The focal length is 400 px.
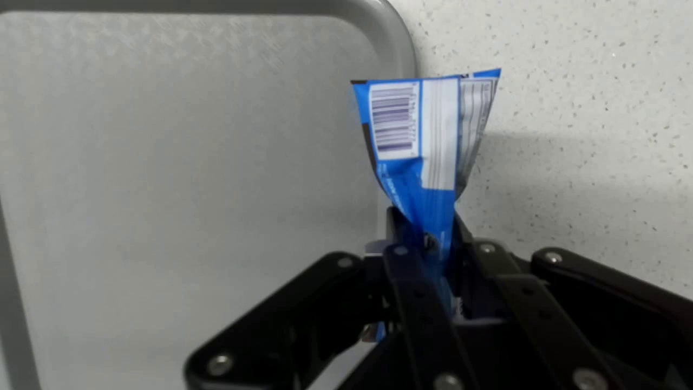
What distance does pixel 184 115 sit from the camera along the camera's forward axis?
262mm

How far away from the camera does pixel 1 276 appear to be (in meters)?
0.285

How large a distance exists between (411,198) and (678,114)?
8.96 inches

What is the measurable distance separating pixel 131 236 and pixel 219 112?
11.3 cm

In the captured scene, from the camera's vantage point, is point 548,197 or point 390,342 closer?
point 390,342

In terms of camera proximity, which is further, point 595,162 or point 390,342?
point 595,162

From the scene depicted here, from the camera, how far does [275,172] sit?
0.887 ft

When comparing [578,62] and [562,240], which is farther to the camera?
[562,240]

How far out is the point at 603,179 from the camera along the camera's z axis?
0.269 metres

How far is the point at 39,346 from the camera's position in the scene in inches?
12.11

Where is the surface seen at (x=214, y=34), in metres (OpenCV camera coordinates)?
(-0.086, -0.098, 0.249)

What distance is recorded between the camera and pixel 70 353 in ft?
1.014

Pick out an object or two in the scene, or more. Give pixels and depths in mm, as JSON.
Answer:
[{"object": "barcode", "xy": [393, 119], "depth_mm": 141}, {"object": "gray tray", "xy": [189, 163], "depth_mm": 270}, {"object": "speckled counter", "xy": [568, 81], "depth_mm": 254}]

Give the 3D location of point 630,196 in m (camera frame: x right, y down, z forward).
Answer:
(0.192, 0.004, 0.271)

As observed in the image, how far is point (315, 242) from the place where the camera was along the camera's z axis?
0.283 meters

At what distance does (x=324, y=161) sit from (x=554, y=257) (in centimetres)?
17.2

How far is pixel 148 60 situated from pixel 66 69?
0.178 ft

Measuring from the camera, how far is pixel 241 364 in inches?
3.25
